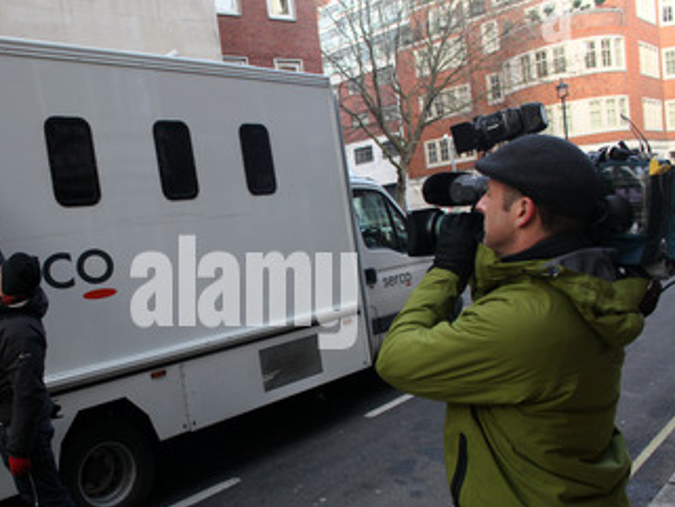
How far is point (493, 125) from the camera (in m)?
2.250
